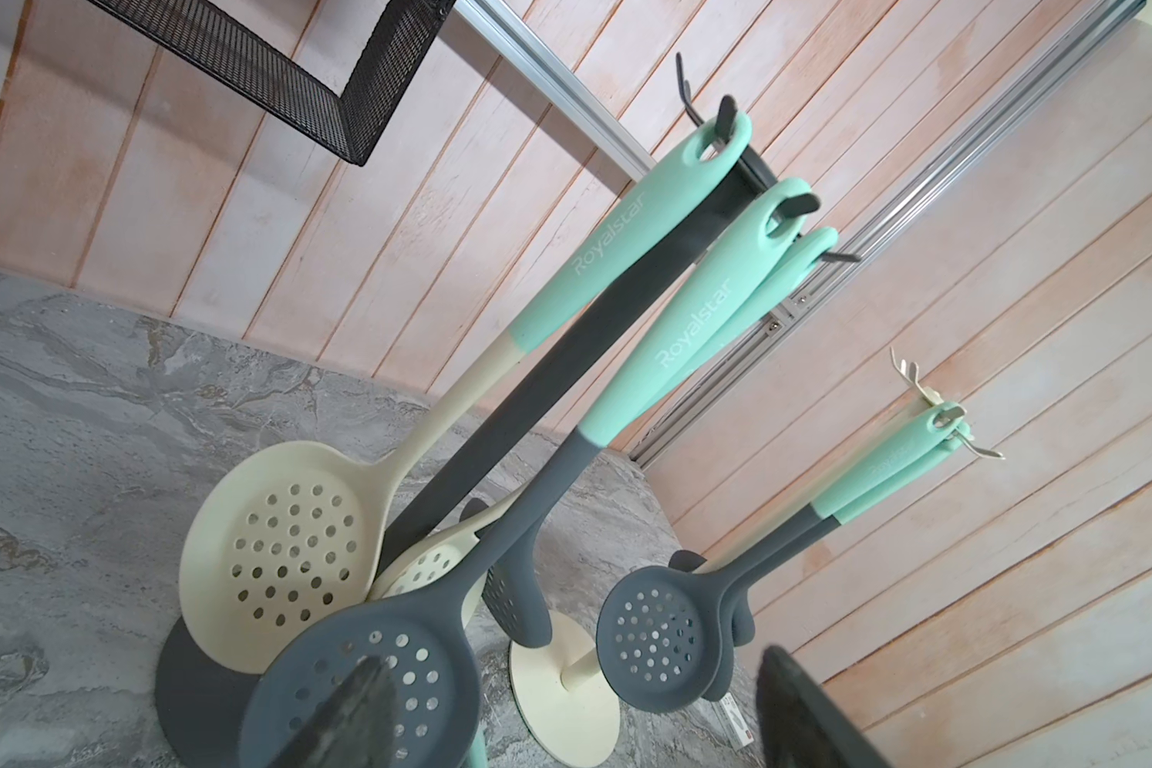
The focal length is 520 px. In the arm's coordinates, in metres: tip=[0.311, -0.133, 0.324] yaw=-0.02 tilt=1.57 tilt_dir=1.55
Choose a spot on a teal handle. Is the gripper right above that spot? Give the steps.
Teal handle: at (679, 180)
Spot straight below the gripper: below the image
Gap right in the image: about -0.015 m
Gap up in the image: about 0.116 m
Image right, in the arm's axes = (cos(yaw), sin(yaw)) = (cos(-0.02), sin(-0.02)) = (1.000, -0.020)
Image up, in the arm's axes = (-sin(yaw), cos(yaw)) = (0.020, 1.000)
Move = gap right * image right + gap up * image up = -0.015 * (1.000, -0.020) + 0.116 * (0.020, 1.000) = (-0.013, 0.116) m
Target = tip + move = (0.311, -0.133) + (-0.013, 0.116) = (0.298, -0.017) m
Distance to move = sqrt((-0.013)^2 + 0.116^2) = 0.117 m
Lined up (within 0.02 m)? 0.117 >= 0.02, so no
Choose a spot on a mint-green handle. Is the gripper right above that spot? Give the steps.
Mint-green handle: at (911, 442)
Spot straight below the gripper: below the image
Gap right in the image: about 0.236 m
Gap up in the image: about 0.225 m
Image right, in the arm's axes = (cos(yaw), sin(yaw)) = (cos(-0.02), sin(-0.02)) = (1.000, -0.020)
Image up, in the arm's axes = (-sin(yaw), cos(yaw)) = (0.020, 1.000)
Move = gap right * image right + gap up * image up = 0.236 * (1.000, -0.020) + 0.225 * (0.020, 1.000) = (0.240, 0.220) m
Target = tip + move = (0.311, -0.133) + (0.240, 0.220) = (0.551, 0.087) m
Distance to move = sqrt(0.240^2 + 0.220^2) = 0.326 m
Lined up (within 0.02 m)? 0.326 >= 0.02, so no
